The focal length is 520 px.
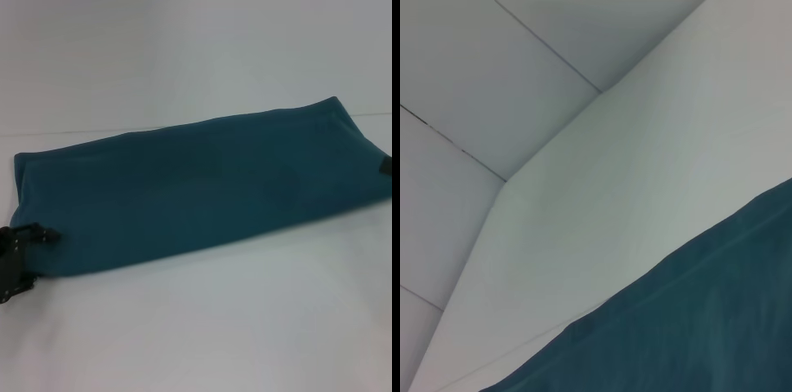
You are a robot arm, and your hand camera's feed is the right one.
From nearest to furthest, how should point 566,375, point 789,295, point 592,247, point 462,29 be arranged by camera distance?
point 789,295, point 566,375, point 592,247, point 462,29

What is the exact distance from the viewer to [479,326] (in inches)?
32.04

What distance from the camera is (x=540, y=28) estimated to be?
0.977 metres

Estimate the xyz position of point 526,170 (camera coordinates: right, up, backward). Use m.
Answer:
(-0.161, 0.058, -1.199)

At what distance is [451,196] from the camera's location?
1.185 metres

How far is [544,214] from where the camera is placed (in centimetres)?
89.1

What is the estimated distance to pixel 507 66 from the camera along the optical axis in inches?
41.19

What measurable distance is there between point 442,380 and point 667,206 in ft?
1.550

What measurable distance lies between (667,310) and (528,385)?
0.658 feet

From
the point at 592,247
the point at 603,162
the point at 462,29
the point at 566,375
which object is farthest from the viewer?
the point at 462,29

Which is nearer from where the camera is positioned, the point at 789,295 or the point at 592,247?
the point at 789,295

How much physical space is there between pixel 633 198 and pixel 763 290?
11.34 inches

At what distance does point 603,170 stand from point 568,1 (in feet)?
1.121

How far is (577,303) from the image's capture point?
0.600 m

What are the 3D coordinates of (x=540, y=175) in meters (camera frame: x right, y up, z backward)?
(-0.114, 0.043, -1.069)

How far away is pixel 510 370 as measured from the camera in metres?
0.632

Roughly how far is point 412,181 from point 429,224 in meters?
0.104

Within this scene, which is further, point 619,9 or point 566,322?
point 619,9

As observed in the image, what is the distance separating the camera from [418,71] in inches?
42.58

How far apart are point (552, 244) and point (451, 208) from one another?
1.550 feet

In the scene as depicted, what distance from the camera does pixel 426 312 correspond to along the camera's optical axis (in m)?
1.037

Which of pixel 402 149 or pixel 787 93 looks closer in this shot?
pixel 787 93

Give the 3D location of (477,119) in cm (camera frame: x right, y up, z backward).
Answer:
(-26.3, 17.1, -115.4)
